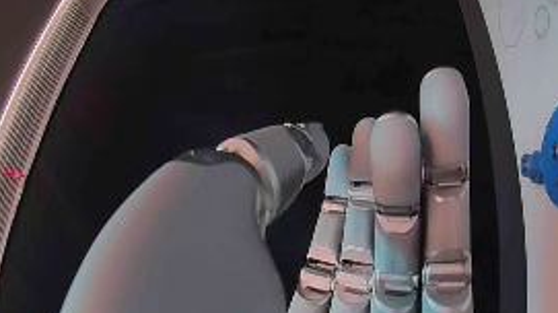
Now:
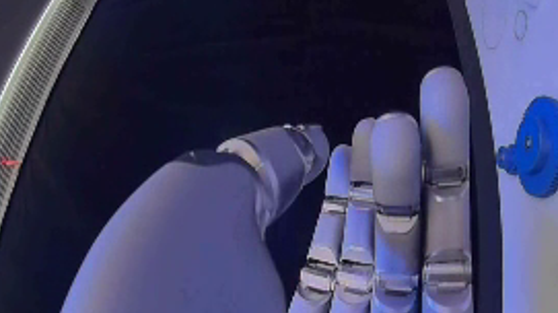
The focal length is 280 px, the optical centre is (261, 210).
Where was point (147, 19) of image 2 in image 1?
[150, 27]
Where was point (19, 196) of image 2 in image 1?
[25, 208]
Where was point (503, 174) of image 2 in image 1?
[527, 182]
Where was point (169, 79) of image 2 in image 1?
[174, 87]
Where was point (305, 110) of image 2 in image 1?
[308, 110]
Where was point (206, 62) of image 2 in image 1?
[211, 69]
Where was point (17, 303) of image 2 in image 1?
out of view
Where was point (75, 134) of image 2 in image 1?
[80, 145]
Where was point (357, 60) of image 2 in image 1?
[364, 63]
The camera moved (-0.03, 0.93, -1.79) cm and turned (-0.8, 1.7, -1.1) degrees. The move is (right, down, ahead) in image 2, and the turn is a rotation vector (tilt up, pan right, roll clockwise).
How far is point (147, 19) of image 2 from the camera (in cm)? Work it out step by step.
Same point in image 1: (150, 27)
Lens distortion: too large to triangulate
Estimated depth ~ 112.6 cm
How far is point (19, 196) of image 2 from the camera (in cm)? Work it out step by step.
Same point in image 1: (25, 208)
Lens distortion: too large to triangulate
Estimated depth ~ 111.4 cm
